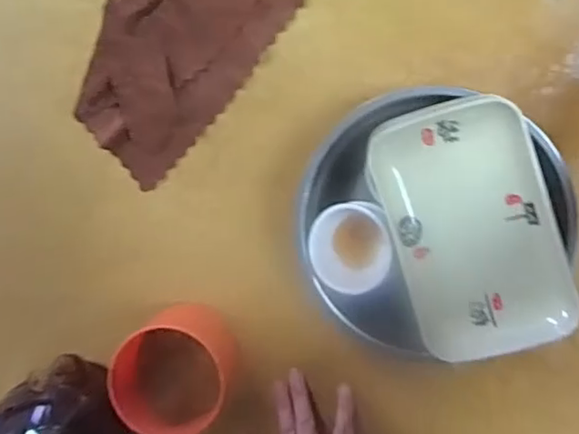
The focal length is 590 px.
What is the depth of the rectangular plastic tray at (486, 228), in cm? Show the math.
Edges: (432, 105), (510, 354)
Physical span ≈ 20.2 cm
Span in pixels = √((510 - 432)² + (354 - 105)²) = 261 px
Distance = focal length · physical span / span in pixels = 590 · 20.2 / 261 = 45.7 cm
